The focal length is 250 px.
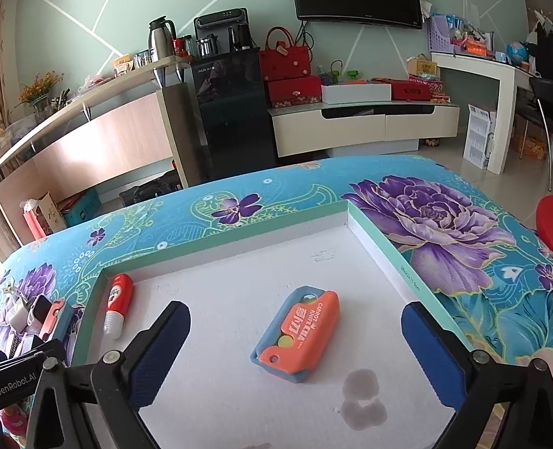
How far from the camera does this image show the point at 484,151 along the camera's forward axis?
1128 millimetres

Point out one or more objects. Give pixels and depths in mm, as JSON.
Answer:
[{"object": "black cabinet", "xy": [230, 114], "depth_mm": 1108}, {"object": "red tube", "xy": [118, 303], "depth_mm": 202}, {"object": "orange-and-blue carrot knife", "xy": [299, 333], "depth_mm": 152}]

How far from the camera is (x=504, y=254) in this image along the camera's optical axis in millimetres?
177

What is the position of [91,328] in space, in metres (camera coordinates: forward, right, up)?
(0.182, -0.185, -0.099)

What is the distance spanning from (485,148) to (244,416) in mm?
1761

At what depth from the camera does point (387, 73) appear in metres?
1.430

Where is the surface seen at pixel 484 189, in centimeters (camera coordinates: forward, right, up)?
(103.9, 115.3, 21.1)

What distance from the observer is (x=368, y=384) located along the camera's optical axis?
13.1cm

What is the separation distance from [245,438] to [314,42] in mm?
1731

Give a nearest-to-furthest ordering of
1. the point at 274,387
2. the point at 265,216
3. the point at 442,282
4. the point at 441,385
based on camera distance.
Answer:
1. the point at 441,385
2. the point at 274,387
3. the point at 442,282
4. the point at 265,216

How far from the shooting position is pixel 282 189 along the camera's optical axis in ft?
1.131

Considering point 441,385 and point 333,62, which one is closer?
point 441,385

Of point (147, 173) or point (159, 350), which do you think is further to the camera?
point (147, 173)

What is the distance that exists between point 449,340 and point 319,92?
1.478 metres

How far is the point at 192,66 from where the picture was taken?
36.72 inches

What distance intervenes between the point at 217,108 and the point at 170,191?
456mm

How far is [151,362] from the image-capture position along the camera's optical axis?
0.230ft

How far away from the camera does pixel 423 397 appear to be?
0.365ft
